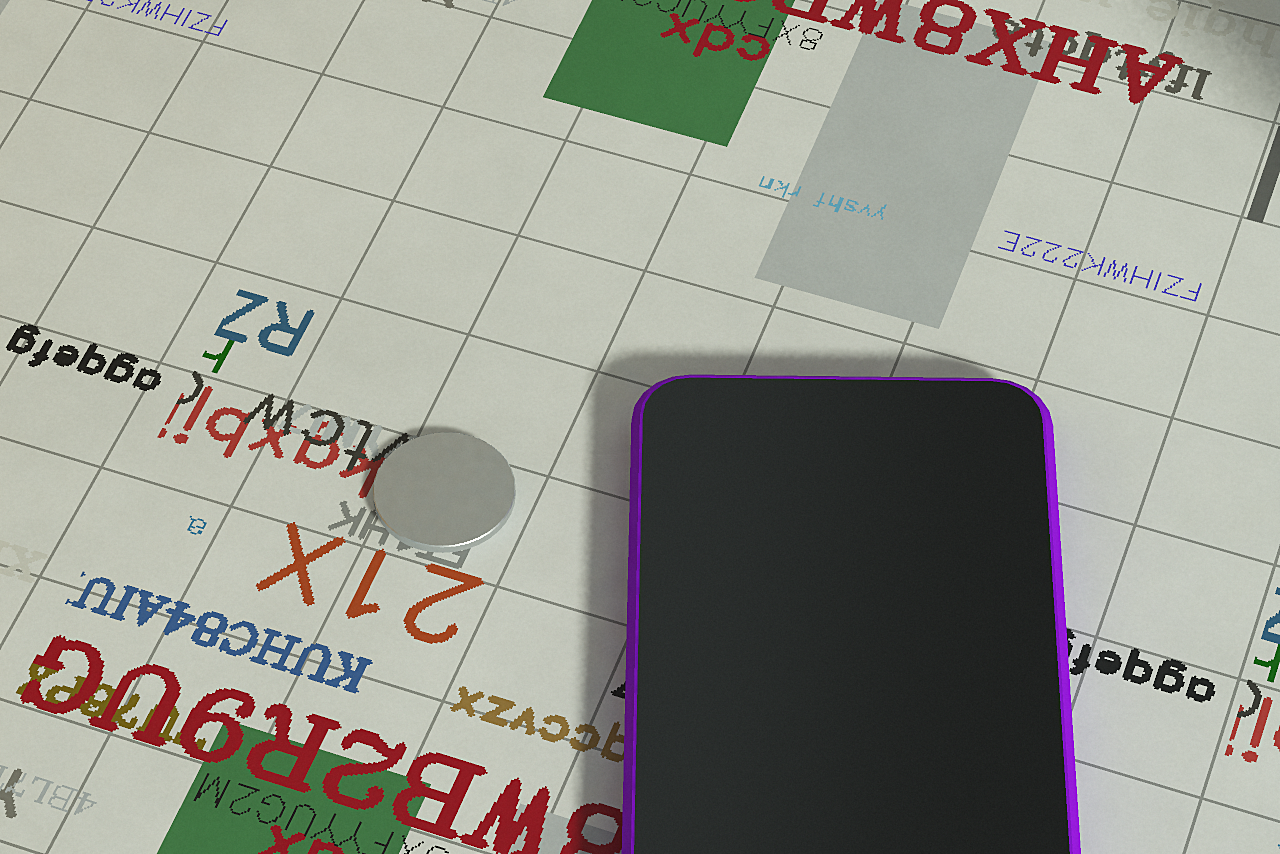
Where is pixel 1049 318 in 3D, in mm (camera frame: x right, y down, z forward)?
(73, -19, 656)

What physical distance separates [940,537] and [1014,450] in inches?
0.90

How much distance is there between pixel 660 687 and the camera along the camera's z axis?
0.599m

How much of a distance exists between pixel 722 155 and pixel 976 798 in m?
0.149

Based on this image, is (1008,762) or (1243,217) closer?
(1008,762)

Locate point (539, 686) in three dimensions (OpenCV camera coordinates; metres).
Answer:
(-0.017, 0.043, 0.609)

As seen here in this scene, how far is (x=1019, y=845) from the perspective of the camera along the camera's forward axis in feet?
1.905

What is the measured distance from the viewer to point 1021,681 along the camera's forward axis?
23.60 inches

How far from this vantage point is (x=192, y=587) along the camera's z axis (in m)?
0.621

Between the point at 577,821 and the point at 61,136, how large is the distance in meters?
0.178

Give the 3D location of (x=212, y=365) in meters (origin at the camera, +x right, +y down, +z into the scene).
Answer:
(-0.076, -0.011, 0.650)

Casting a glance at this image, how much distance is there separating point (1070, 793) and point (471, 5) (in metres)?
0.208

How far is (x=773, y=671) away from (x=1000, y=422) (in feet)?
0.214

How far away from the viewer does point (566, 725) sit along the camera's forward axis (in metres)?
0.604

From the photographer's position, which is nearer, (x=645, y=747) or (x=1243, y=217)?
(x=645, y=747)

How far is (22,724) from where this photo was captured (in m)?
0.604

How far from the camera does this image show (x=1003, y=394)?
0.635 m

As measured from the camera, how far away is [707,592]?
610 mm

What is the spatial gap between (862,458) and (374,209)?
0.108 meters

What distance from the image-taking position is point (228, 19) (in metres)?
0.701

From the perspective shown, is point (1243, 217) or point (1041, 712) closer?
point (1041, 712)
